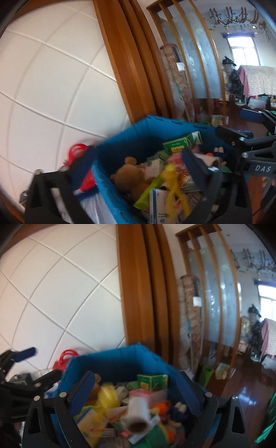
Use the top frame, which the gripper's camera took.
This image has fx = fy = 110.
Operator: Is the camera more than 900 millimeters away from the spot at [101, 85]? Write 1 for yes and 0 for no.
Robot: 0
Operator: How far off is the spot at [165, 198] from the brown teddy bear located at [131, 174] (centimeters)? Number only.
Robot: 15
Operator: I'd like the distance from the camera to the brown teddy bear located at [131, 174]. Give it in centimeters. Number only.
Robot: 32
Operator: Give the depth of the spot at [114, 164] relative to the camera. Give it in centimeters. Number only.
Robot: 52
